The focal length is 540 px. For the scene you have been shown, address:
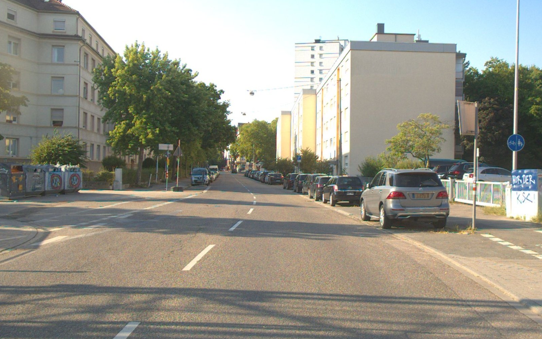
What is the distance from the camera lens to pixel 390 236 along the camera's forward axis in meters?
14.2

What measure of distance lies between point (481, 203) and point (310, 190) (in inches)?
630

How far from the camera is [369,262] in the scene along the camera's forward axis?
9.67 metres

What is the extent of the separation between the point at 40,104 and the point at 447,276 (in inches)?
2107

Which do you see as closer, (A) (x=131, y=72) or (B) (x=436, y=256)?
(B) (x=436, y=256)

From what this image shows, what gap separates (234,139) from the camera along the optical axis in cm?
7323

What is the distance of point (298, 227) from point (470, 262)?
6668mm

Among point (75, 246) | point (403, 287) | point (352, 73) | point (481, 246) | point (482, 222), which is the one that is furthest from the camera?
point (352, 73)

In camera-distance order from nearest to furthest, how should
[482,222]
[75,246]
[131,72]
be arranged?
1. [75,246]
2. [482,222]
3. [131,72]

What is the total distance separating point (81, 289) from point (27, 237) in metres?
6.63

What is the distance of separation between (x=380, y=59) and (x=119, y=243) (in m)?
55.1

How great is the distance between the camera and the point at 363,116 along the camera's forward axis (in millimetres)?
62577

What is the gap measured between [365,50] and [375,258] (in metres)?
55.0

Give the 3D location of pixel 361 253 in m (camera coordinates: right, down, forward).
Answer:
(1.81, 1.60, 10.79)

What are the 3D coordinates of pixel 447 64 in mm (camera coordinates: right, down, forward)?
(20694, -11776, 62811)

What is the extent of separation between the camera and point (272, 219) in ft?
60.4

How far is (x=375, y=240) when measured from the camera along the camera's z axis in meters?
13.4

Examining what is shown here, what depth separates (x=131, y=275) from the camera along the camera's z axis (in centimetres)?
811

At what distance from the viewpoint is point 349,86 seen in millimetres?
63088

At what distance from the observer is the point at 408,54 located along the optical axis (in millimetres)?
62664

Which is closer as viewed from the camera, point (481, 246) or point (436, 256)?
point (436, 256)

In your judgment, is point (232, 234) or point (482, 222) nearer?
point (232, 234)

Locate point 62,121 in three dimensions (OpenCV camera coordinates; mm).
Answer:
(-20797, -4580, 55118)
